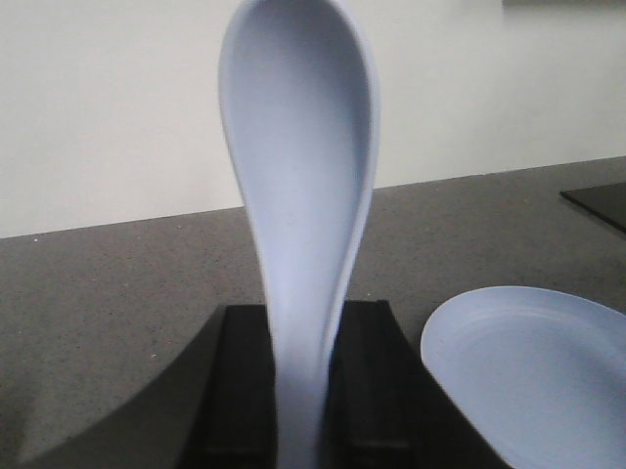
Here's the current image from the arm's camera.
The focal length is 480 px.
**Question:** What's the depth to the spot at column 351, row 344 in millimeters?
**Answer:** 96mm

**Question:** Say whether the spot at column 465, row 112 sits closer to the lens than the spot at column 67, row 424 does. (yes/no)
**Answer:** no

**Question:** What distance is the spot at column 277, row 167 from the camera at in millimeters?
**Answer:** 115mm

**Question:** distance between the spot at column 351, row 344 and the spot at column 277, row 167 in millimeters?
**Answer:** 44mm

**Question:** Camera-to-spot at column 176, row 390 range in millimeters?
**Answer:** 78mm

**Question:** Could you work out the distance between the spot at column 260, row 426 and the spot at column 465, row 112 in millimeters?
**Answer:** 768mm

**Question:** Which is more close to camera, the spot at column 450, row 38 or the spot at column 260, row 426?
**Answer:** the spot at column 260, row 426

